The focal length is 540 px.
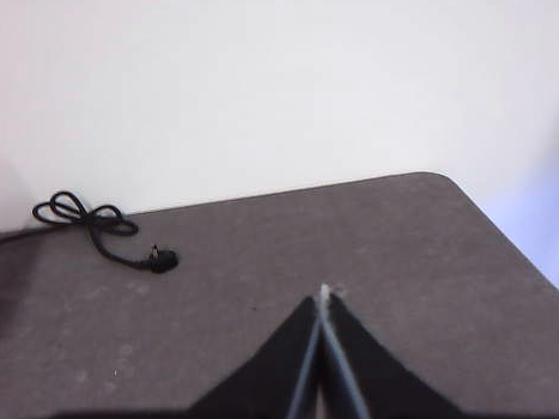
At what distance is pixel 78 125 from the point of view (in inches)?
31.34

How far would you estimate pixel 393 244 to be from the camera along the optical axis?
0.766 metres

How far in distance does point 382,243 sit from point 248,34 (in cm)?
35.3

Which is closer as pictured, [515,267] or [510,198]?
[515,267]

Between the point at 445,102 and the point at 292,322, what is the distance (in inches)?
32.58

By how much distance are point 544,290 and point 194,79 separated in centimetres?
55.3

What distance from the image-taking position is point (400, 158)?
916mm

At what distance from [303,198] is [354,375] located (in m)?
0.816

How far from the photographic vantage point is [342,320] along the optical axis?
11.3cm

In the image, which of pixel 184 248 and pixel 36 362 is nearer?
pixel 36 362

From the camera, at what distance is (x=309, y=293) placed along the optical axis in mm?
688

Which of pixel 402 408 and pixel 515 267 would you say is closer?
pixel 402 408

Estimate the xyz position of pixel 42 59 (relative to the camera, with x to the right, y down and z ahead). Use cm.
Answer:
(-31.1, -19.8, 74.0)

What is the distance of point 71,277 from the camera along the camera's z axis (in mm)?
757

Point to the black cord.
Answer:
(99, 228)

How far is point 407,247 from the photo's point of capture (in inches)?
29.83

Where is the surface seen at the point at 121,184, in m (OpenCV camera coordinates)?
(-0.243, -0.038, 0.859)

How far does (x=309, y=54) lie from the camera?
2.596ft
